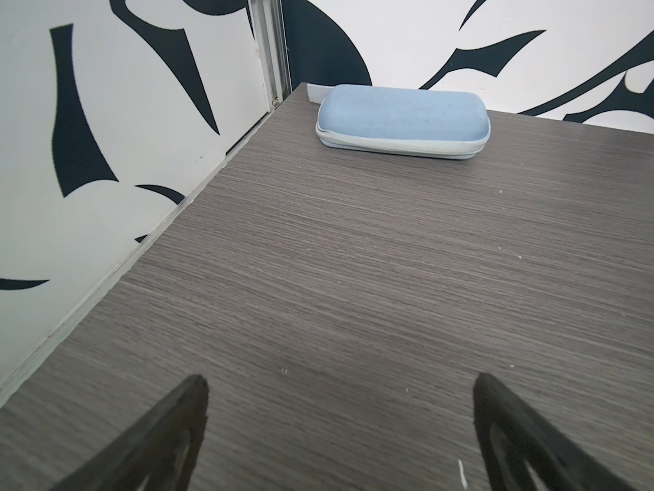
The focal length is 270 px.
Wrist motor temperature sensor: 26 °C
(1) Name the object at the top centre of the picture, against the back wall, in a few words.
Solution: a light blue zippered case
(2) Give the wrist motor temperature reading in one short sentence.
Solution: The wrist motor temperature is 26 °C.
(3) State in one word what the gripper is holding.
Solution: Nothing
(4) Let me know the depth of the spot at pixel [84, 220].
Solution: 24.2 centimeters
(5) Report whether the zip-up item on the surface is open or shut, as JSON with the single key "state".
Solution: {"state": "shut"}
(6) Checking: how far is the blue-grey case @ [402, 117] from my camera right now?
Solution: 27.1 centimeters
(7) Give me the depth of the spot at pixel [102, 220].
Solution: 25.6 centimeters
